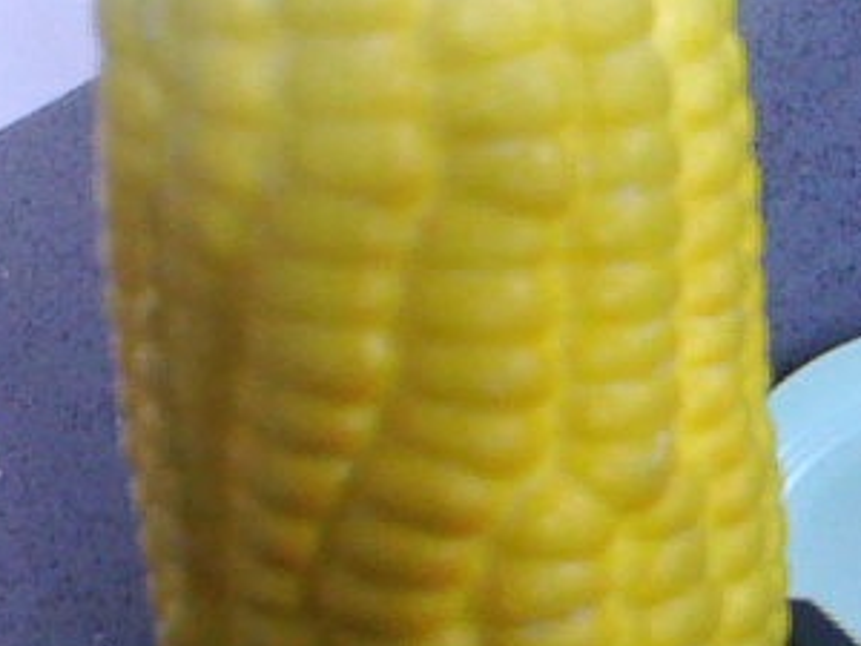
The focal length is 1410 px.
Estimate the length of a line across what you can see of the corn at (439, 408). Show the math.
Actual size ~ 4.4 cm
Edges: (126, 432), (765, 385)
Size in pixels = sqrt((765 - 126)**2 + (432 - 385)**2) = 641 px
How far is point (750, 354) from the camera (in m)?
0.10
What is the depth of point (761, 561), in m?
0.10
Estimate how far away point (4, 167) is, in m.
0.58
